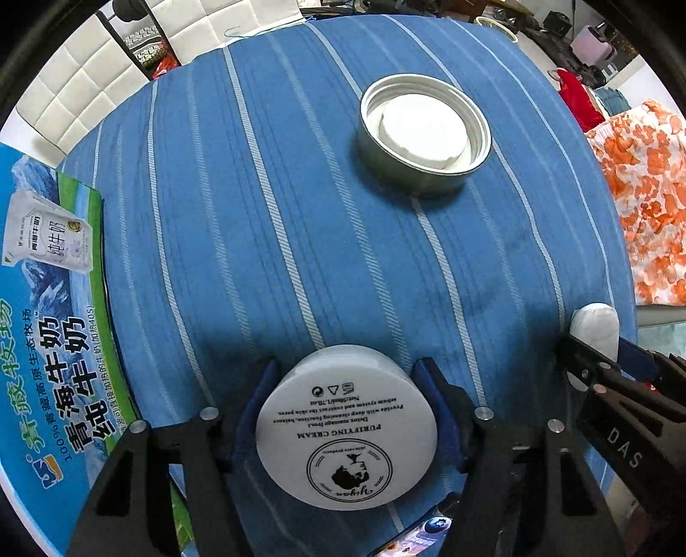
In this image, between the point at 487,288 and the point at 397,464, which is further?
the point at 487,288

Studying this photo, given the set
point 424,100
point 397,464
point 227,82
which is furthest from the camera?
point 227,82

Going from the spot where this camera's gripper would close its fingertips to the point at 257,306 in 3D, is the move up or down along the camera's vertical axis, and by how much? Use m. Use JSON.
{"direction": "up", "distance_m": 0.028}

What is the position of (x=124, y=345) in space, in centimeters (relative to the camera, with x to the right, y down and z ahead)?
(-13.2, 3.3, 11.4)

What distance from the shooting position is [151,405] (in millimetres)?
113

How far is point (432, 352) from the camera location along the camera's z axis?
116 millimetres

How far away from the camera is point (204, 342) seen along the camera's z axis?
11.5 cm

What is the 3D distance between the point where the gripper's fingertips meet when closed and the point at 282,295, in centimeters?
4.5

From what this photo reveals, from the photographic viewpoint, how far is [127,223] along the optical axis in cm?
11.7

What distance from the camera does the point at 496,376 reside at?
0.115 metres

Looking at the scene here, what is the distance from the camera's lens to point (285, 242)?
11.7cm

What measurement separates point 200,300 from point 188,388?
0.157 ft

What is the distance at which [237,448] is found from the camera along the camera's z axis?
0.204 feet

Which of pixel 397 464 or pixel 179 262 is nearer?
pixel 397 464

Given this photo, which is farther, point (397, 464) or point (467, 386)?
point (467, 386)

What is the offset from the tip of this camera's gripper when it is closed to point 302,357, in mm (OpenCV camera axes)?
(-19, -5, -15)

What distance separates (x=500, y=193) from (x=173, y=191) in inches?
7.19

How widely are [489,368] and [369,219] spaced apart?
96 millimetres

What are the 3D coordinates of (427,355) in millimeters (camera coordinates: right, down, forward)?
(39, 30, 116)

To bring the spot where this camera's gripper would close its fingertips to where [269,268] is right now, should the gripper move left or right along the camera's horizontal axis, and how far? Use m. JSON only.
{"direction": "left", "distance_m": 0.034}

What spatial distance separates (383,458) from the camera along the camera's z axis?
3.04 inches

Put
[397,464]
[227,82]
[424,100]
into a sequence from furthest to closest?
1. [227,82]
2. [424,100]
3. [397,464]

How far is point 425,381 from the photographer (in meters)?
0.095

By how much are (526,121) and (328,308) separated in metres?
0.184

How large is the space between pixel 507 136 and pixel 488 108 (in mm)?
23

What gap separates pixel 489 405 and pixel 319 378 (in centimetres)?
9.9

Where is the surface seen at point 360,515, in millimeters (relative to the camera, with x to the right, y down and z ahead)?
(9, 130, 111)
